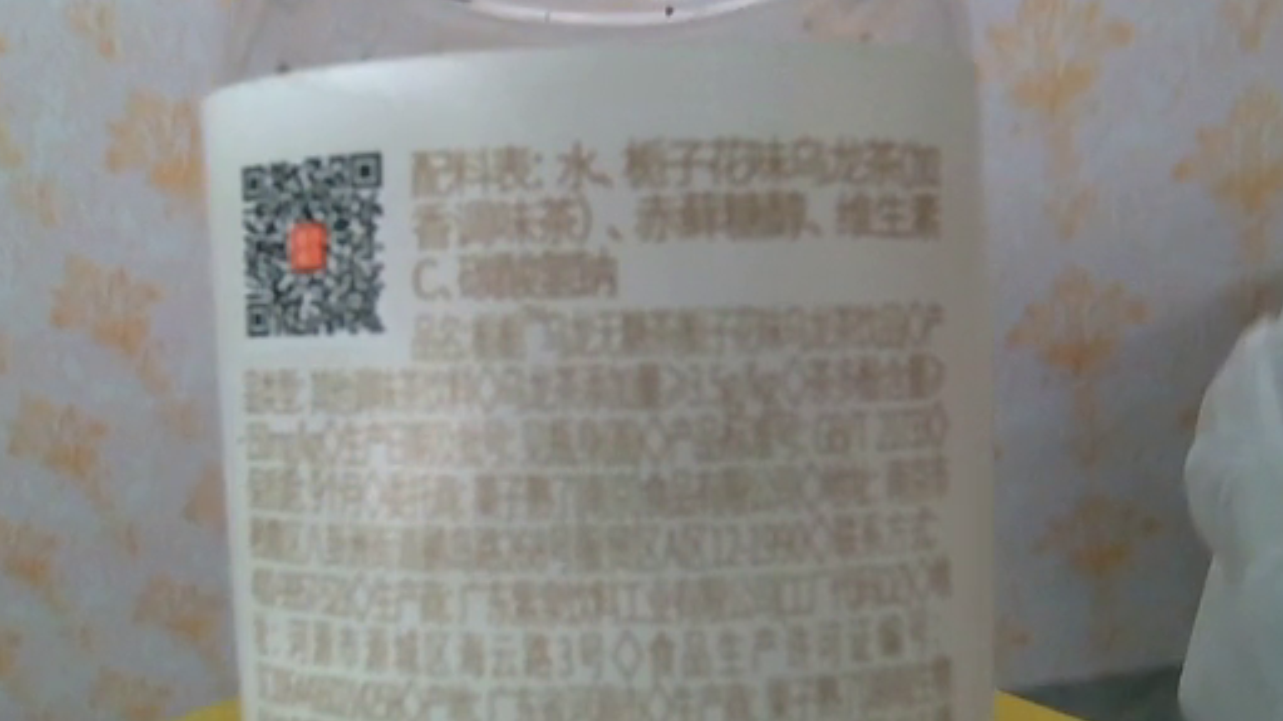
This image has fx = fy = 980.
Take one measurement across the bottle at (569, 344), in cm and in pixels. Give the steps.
Real span ≈ 4.6 cm
Opposite edges: (218, 348), (987, 341)
Span in pixels = √((987 - 218)² + (348 - 341)²) = 769 px
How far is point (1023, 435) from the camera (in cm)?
45.9
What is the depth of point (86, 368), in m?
0.481
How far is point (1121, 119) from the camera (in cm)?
38.2
